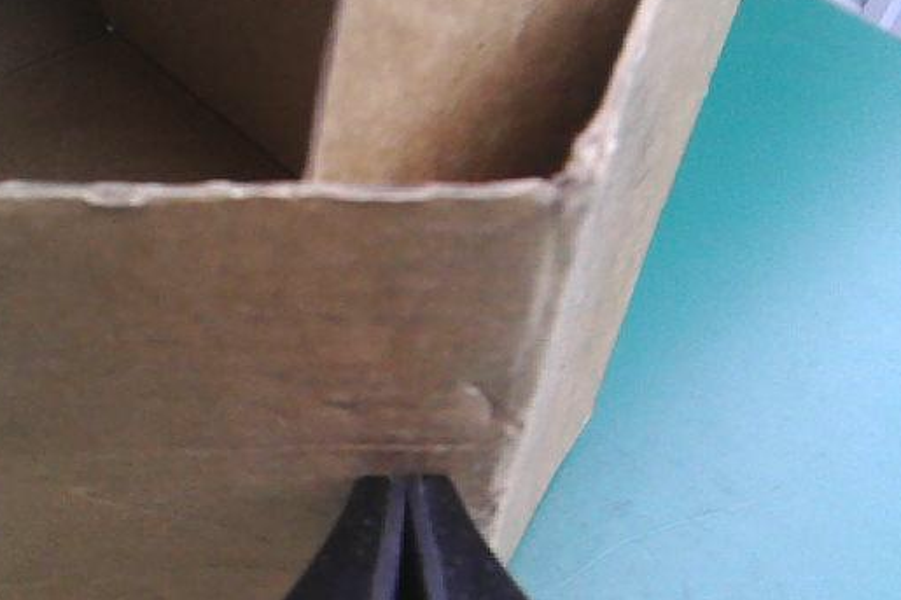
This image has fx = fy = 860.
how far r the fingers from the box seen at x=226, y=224 5.6 centimeters
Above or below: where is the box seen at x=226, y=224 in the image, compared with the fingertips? above
